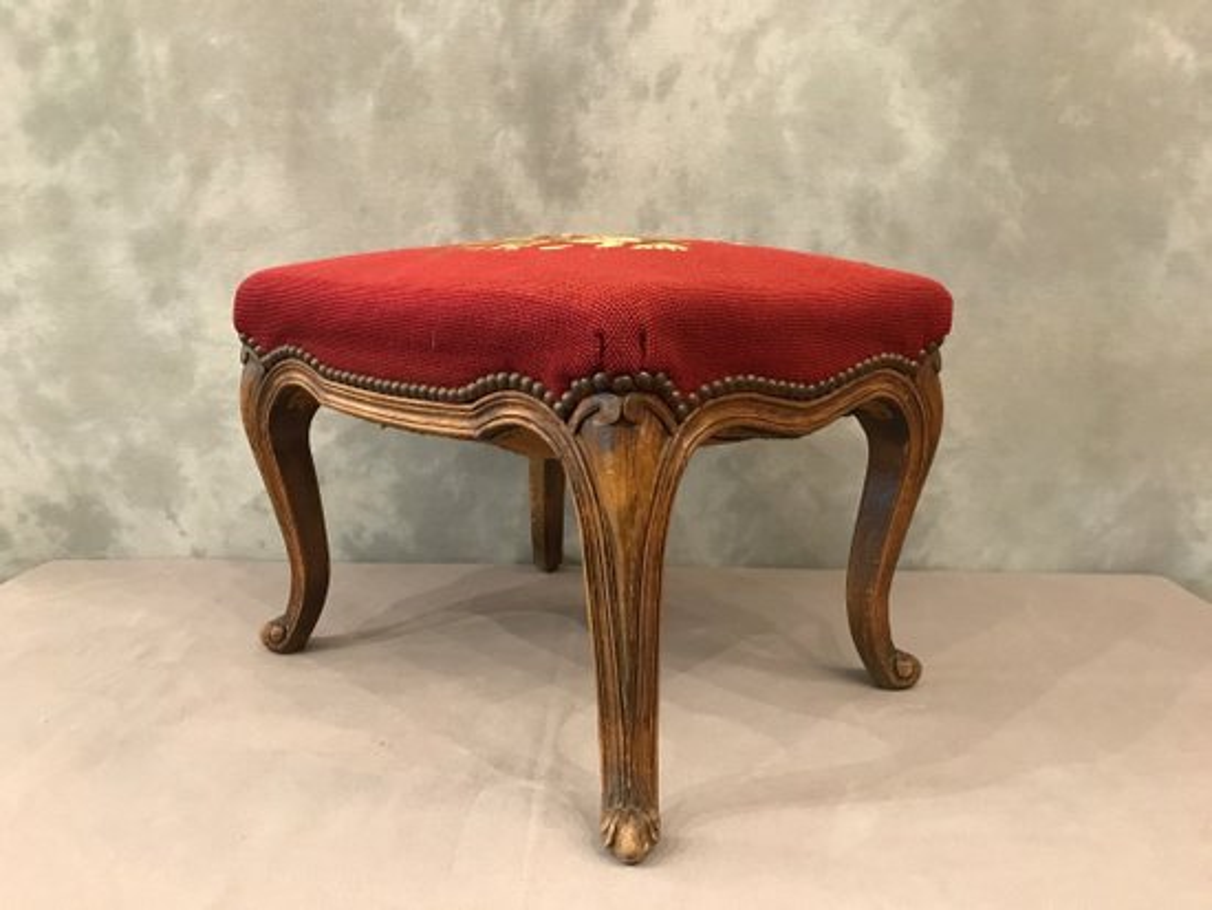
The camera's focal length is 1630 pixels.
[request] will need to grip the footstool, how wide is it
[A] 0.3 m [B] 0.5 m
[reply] B
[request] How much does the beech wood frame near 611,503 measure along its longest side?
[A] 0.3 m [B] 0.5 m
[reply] B
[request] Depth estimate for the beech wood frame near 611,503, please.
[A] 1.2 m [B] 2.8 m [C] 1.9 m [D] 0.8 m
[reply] A
